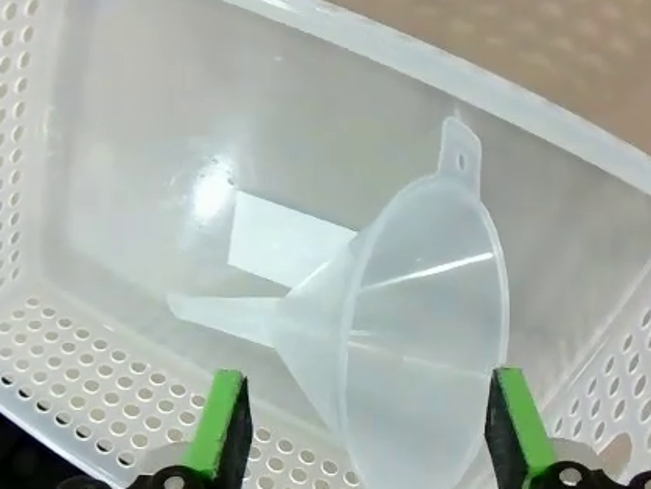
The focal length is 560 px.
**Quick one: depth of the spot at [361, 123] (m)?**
It's roughly 0.194 meters from the lens.

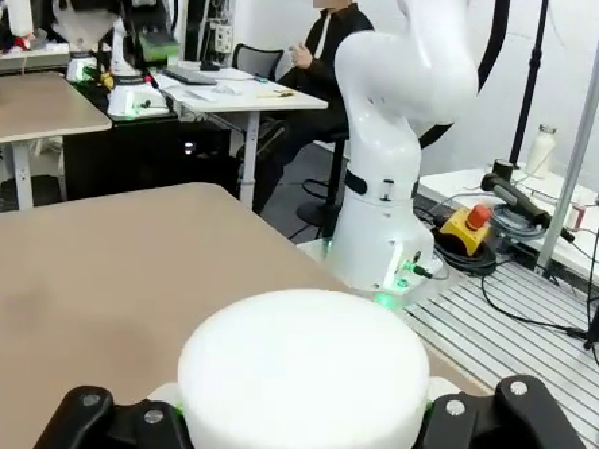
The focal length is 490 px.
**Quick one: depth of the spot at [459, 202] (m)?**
It's roughly 1.042 meters from the lens.

